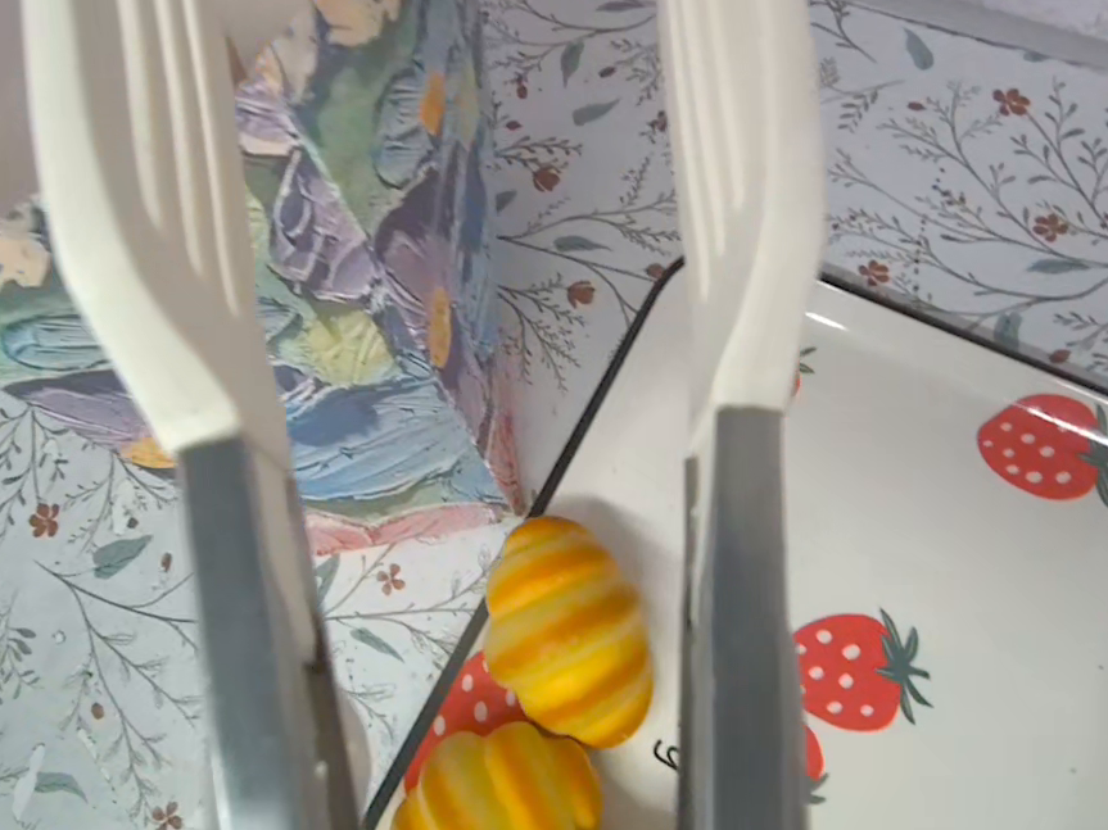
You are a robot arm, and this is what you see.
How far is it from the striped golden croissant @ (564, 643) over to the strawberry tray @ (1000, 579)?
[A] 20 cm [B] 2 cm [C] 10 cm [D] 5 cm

A

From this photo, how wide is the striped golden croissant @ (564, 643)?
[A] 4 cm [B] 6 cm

B

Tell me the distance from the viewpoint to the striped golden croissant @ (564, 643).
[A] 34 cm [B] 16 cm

A

